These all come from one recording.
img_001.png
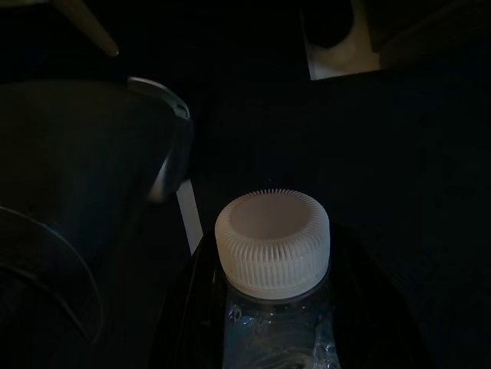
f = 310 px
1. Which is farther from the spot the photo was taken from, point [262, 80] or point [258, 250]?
Point [262, 80]
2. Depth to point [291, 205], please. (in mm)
78 mm
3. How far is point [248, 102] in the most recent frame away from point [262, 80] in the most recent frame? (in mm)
50 mm
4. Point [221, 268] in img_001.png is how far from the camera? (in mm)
71 mm
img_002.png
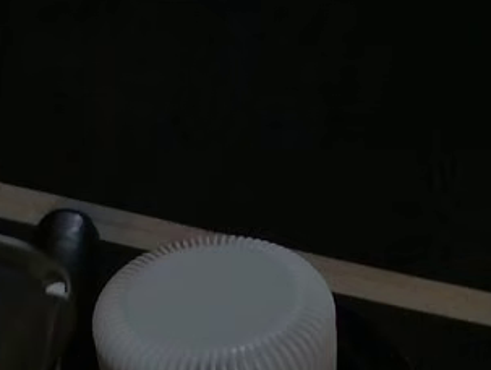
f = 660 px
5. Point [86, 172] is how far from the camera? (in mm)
594 mm
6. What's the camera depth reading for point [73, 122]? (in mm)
594 mm
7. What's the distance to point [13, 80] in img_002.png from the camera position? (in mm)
586 mm
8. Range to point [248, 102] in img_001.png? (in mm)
597 mm
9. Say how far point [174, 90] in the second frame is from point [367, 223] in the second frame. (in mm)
225 mm
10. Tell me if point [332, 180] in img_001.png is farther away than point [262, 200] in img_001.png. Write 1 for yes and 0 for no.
1
